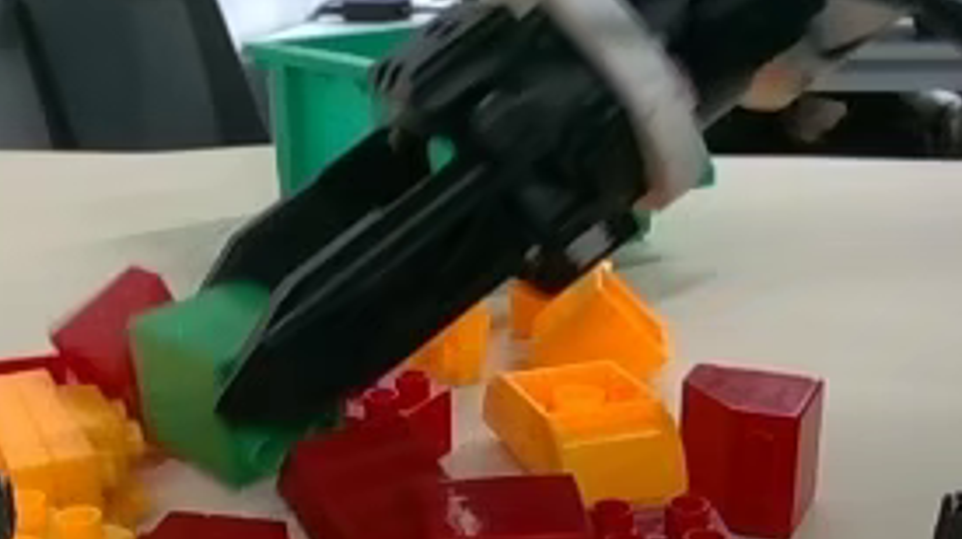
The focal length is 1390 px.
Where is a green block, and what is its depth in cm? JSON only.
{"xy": [190, 337], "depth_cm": 29.5}
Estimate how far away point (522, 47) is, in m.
0.27
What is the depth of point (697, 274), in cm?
55.7
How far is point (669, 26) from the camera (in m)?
0.28
